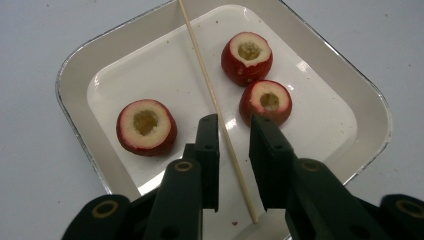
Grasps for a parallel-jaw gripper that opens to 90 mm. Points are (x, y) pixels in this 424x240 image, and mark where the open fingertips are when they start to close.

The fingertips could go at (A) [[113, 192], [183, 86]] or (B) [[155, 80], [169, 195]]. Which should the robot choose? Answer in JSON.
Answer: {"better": "B", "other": "blocked"}

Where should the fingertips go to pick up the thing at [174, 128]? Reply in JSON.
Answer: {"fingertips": [[134, 83], [171, 196]]}

